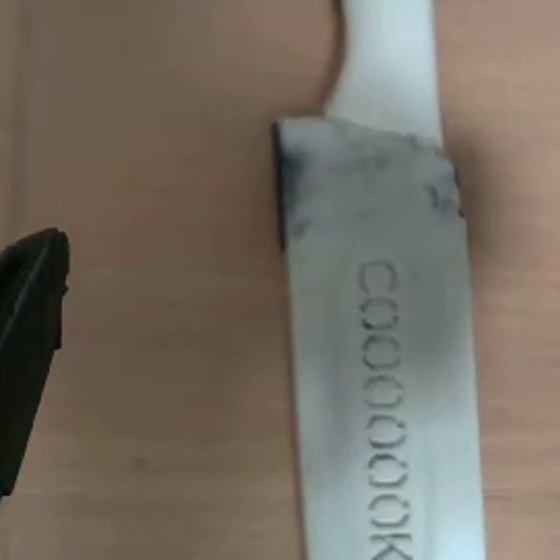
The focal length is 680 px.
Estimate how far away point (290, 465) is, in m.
0.173
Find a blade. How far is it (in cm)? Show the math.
Position in the image: (370, 195)
Opposite edges: (294, 379), (473, 366)
Size in the image = sqrt((473 - 294)^2 + (379 - 366)^2) = 179 px
Real size: about 4.6 cm
Depth = focal length * real size / size in the image = 680 * 4.6 / 179 = 17.5 cm
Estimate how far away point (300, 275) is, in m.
0.172
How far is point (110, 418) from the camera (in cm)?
17.2
